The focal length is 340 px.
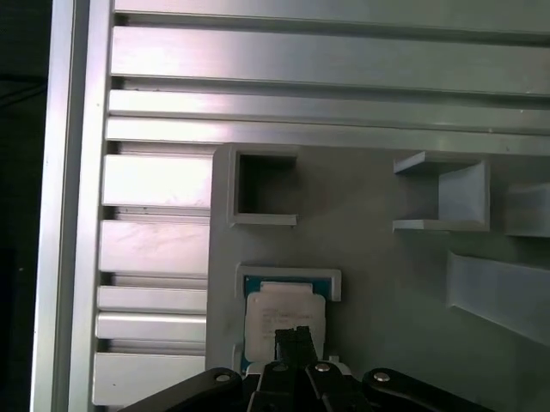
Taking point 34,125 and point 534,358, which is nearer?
point 534,358

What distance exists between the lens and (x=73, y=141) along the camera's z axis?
207 mm

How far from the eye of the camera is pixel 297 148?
20.2 centimetres

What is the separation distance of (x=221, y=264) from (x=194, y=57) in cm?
12.7

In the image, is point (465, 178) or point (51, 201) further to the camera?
point (51, 201)

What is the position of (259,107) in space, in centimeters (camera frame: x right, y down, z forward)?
(-0.8, -6.3, 21.0)

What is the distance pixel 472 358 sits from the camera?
20.1cm

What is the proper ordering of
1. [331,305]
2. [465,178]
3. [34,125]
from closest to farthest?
[465,178], [331,305], [34,125]

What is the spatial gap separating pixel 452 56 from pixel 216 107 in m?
0.151

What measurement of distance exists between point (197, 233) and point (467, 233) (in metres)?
0.162

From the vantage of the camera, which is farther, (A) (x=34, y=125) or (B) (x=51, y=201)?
(A) (x=34, y=125)

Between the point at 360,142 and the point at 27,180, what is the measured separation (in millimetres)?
1172

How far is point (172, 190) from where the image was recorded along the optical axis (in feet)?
0.679

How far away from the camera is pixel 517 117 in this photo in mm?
212

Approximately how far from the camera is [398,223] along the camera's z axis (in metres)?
0.193

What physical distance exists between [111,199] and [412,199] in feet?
0.594

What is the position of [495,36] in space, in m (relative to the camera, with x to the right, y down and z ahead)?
(0.141, -0.110, 0.214)

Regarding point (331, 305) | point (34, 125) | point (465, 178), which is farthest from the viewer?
point (34, 125)

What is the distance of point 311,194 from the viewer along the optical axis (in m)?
0.201

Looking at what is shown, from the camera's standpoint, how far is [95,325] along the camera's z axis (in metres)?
0.205

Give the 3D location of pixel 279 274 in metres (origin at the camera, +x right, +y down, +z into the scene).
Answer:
(0.004, 0.036, 0.188)

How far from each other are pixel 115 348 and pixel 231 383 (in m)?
0.138

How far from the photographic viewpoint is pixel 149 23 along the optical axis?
21.2 cm
